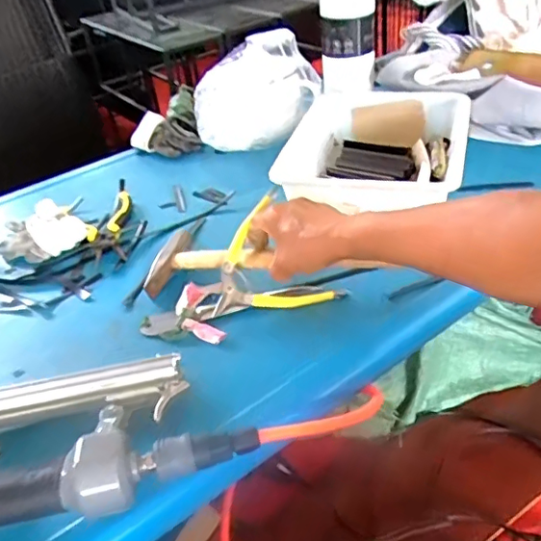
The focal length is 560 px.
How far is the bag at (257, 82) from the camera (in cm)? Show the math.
Edge pixels: (194, 92), (321, 91)
True size ≈ 19.7 cm
Apparent size = √((321 - 194)² + (92 - 91)²) = 127 px
Distance from the camera = focal length · true size / apparent size = 560 · 19.7 / 127 = 86.9 cm
